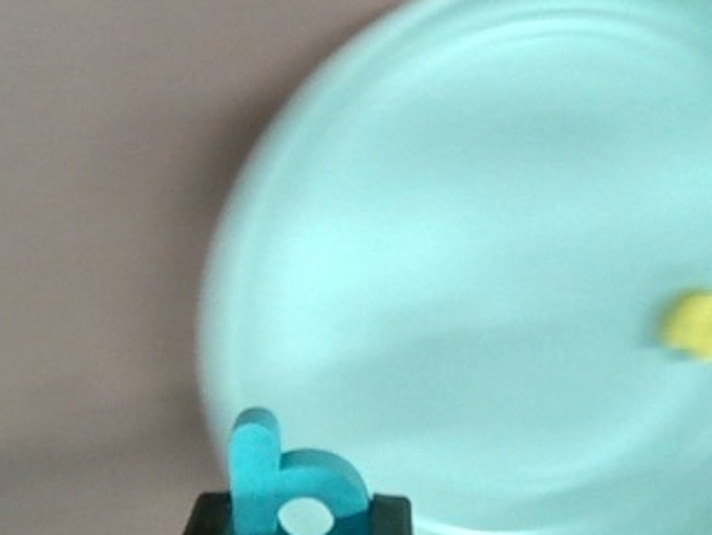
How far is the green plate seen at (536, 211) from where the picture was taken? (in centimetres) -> 24.3
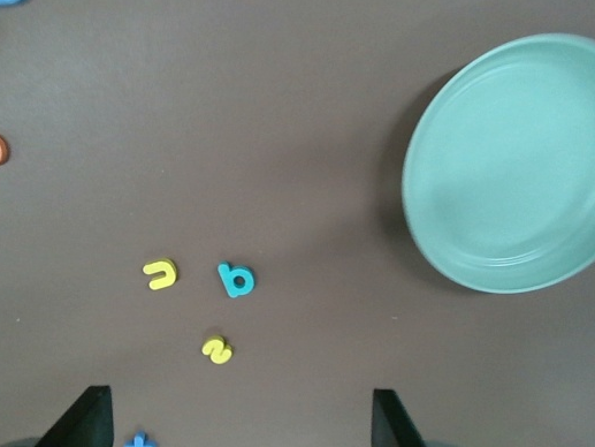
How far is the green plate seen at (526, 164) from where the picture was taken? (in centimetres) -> 37.3
